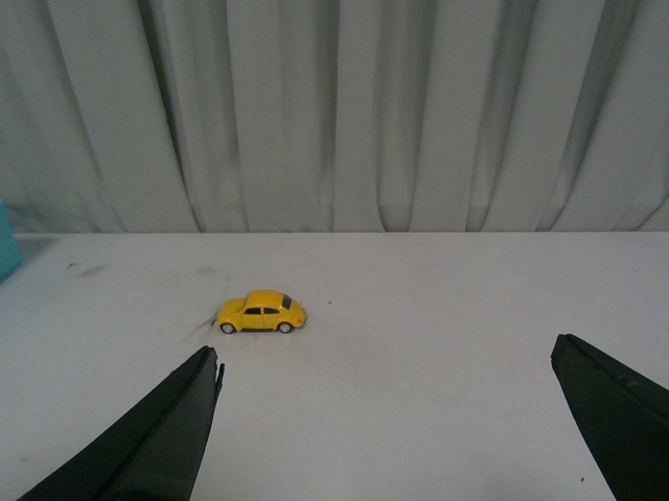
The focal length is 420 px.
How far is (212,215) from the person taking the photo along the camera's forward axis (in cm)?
64.7

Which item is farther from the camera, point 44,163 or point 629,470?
point 44,163

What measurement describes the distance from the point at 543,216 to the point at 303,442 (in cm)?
51.6

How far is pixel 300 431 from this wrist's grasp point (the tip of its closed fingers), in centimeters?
30.6

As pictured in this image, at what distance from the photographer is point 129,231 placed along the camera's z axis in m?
0.656

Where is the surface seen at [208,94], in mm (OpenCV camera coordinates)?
(-170, -218, 558)

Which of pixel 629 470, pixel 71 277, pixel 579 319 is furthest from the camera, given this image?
pixel 71 277

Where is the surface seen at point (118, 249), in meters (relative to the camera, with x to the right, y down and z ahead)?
(-0.353, -0.009, 0.675)

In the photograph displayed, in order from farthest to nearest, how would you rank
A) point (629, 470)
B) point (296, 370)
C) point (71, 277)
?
point (71, 277), point (296, 370), point (629, 470)

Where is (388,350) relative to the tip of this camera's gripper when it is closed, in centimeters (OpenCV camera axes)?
(5.1, 8.2, 36.1)

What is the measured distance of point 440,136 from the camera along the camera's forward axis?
22.88 inches

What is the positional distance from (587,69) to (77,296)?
0.749 meters

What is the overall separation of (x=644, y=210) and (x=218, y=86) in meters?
0.667

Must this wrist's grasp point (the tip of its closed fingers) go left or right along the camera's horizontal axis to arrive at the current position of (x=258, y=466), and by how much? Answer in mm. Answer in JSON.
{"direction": "left", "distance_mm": 71}

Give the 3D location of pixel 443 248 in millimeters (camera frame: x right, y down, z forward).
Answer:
(177, -11, 679)

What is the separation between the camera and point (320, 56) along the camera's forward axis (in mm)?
538

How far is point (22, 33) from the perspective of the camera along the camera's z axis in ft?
1.676

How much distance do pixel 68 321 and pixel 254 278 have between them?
237 mm

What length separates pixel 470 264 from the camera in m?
0.636

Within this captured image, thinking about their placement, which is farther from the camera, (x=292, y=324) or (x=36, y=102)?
(x=36, y=102)

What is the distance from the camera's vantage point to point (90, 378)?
43.3 centimetres

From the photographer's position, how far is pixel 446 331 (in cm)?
48.8

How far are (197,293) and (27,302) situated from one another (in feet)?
0.728

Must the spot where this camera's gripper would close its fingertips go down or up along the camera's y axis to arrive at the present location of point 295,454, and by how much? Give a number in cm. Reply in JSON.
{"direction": "down", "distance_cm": 14.7}

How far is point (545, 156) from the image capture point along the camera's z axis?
0.594 metres

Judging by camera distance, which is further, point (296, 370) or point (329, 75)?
point (329, 75)

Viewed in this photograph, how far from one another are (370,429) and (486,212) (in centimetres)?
41.7
